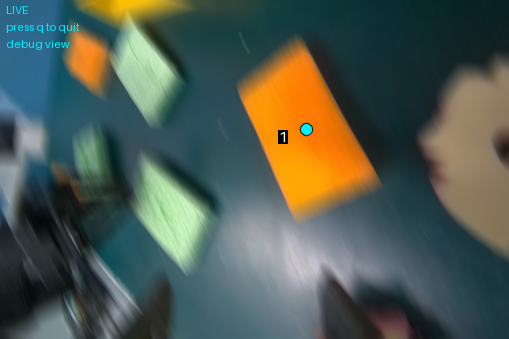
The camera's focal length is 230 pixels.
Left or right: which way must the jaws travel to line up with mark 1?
right
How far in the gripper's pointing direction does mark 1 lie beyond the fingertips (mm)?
110 mm
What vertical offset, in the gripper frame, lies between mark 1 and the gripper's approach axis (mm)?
20 mm up
